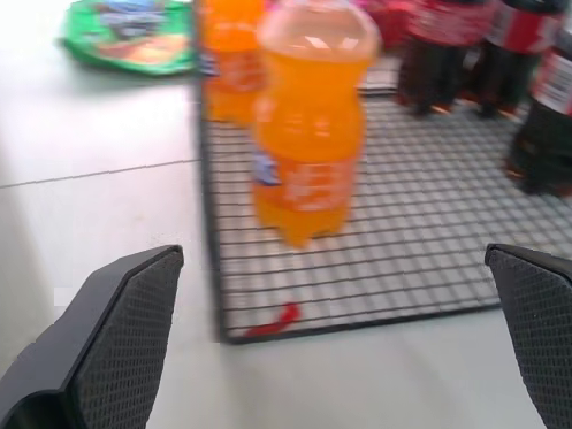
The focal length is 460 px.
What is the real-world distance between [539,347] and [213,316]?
6.90 inches

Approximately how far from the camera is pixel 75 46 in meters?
0.432

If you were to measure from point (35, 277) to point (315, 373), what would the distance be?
6.38 inches

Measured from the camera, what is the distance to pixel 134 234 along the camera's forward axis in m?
0.276

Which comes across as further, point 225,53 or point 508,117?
point 508,117

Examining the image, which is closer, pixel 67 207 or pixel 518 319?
pixel 518 319

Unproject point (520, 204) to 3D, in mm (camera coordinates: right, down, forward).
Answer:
(167, -7, 319)

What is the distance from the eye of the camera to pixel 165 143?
35.2 centimetres

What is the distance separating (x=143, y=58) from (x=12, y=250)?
0.796ft

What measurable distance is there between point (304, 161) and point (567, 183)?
204 mm

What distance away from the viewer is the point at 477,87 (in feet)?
1.316

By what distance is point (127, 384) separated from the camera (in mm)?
72

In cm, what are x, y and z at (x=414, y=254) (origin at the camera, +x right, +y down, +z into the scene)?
(7.8, 2.5, 27.5)

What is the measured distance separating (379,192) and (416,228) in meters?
0.041

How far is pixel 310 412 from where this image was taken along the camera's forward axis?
0.198 meters

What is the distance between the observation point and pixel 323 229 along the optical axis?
0.269 metres

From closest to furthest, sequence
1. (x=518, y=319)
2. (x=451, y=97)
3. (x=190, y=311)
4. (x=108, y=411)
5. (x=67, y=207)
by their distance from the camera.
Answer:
1. (x=108, y=411)
2. (x=518, y=319)
3. (x=190, y=311)
4. (x=67, y=207)
5. (x=451, y=97)

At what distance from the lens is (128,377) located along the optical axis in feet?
0.239

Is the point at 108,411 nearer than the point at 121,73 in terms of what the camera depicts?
Yes

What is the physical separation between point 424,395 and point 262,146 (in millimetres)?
143

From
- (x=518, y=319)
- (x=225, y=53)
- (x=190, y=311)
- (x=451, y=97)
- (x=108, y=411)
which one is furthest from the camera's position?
(x=451, y=97)

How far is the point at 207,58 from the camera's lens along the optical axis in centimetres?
34.2

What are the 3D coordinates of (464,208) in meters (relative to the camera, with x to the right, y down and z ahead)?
(0.123, -0.004, 0.311)
